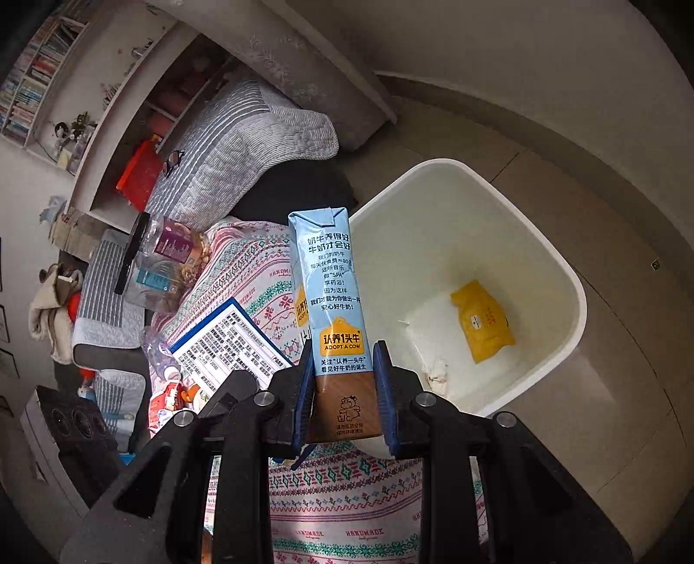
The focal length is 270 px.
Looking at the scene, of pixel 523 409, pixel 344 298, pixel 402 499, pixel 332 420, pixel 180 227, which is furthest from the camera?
pixel 180 227

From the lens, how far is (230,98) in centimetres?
44.7

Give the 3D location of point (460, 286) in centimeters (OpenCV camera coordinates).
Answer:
(19.3, 0.5, 42.8)

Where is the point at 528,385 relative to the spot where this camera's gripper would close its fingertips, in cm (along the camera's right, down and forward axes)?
(12.2, 3.2, 1.2)

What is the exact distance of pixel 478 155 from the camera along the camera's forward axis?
0.497 meters

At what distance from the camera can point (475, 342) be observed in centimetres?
39.0

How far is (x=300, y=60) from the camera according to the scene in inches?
16.82

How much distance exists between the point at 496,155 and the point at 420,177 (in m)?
0.373

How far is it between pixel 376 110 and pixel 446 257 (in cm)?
46.2

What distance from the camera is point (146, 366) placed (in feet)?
2.752

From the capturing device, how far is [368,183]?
0.655 meters

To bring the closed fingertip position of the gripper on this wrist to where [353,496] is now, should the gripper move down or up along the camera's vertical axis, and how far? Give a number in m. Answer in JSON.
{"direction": "down", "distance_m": 0.152}

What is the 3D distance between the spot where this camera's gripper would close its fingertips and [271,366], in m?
0.055

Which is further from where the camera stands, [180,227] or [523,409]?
[180,227]

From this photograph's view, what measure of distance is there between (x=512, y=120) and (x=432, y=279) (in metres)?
0.392

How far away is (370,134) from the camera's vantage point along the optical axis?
0.636 m

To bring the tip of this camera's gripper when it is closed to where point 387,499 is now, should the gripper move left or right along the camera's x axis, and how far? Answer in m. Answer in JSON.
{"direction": "right", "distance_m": 0.034}

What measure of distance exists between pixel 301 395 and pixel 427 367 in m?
0.392

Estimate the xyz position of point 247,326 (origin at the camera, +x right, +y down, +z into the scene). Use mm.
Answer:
(-62, 27, 157)

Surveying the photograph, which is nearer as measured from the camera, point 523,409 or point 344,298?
point 344,298

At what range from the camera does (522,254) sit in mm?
211

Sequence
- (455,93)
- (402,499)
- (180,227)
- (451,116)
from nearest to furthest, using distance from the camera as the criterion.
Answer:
(402,499) → (180,227) → (455,93) → (451,116)

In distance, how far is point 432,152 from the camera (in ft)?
1.875

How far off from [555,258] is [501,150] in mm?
457

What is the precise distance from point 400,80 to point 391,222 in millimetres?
627

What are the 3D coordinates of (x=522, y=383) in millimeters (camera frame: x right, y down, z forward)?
(119, 68, 144)
